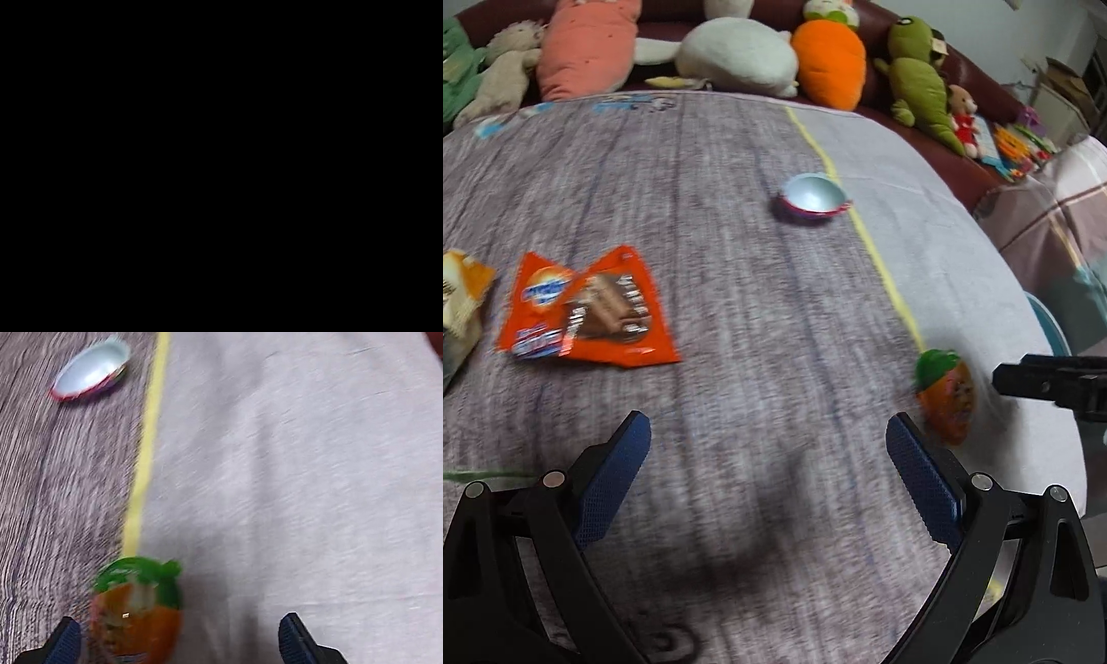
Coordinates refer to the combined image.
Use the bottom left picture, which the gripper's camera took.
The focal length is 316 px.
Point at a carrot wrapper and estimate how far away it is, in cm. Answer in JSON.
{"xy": [135, 618], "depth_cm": 15.3}
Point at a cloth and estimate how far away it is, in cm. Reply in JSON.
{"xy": [313, 438], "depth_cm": 18.1}
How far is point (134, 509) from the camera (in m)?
0.196
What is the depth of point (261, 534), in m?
0.172
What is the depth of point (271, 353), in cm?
20.8
